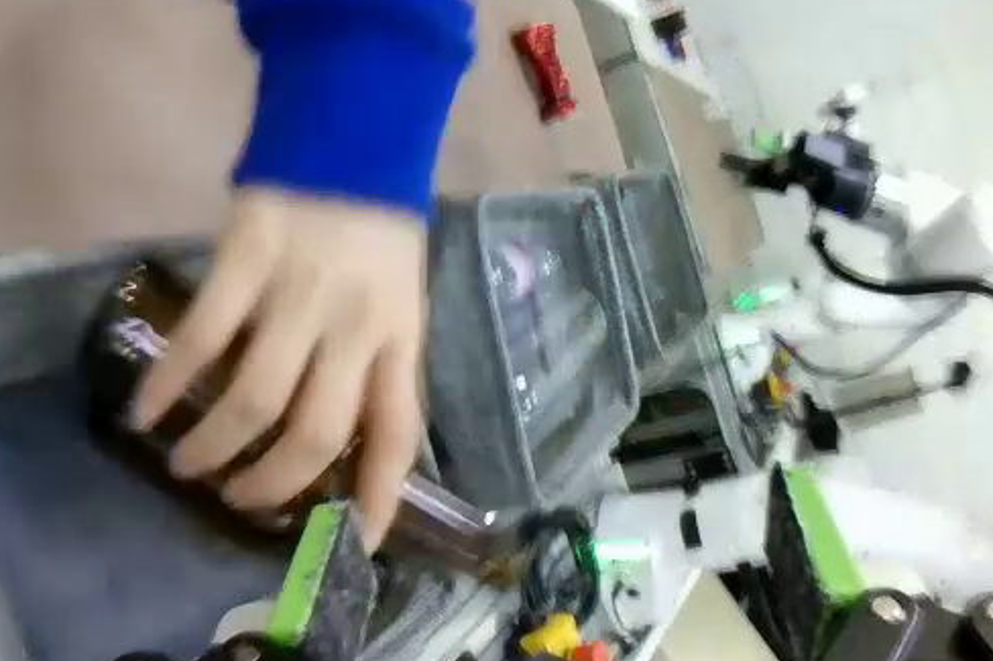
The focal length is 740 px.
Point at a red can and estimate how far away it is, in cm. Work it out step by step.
Pixel: (544, 72)
Edges: (530, 23), (557, 121)
Span in the image = sqrt((557 - 530)**2 + (121 - 23)**2) = 102 px
Actual span ~ 12.8 cm
Distance = focal length * actual span / span in the image = 740 * 12.8 / 102 = 92.9 cm
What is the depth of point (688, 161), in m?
2.05
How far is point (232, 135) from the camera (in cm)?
43.8
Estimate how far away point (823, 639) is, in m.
0.10
